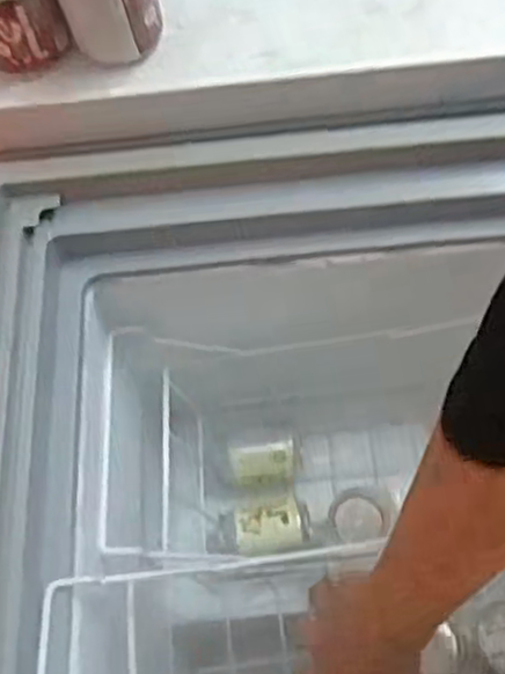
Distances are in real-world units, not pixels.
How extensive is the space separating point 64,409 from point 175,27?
0.996ft

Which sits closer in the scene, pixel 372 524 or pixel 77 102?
pixel 77 102

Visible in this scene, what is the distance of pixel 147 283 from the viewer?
608 mm

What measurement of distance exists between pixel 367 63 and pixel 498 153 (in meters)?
0.115

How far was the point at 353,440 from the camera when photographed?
904 millimetres

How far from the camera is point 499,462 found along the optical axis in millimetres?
392

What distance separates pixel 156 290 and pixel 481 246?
254mm

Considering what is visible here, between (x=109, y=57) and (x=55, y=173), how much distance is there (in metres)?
0.090

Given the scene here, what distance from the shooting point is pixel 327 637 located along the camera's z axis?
570 mm

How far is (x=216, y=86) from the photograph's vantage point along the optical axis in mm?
546

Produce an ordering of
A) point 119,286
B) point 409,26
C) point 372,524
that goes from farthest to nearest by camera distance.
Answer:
point 372,524 → point 119,286 → point 409,26

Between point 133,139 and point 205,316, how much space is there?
0.161m

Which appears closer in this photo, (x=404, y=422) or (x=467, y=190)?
(x=467, y=190)

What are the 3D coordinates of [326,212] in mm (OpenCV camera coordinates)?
(55, -93, 580)

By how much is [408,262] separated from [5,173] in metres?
0.306

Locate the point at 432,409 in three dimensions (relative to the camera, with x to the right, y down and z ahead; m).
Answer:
(0.202, 0.080, 0.876)

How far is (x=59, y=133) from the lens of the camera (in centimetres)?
57.8

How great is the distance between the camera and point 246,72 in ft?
1.789

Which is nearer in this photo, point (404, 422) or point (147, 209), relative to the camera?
point (147, 209)

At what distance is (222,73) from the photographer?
1.790ft

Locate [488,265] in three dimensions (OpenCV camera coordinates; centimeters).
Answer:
(18.7, -5.7, 61.5)

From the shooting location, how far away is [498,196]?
1.875 ft

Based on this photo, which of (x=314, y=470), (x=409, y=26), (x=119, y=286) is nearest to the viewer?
(x=409, y=26)
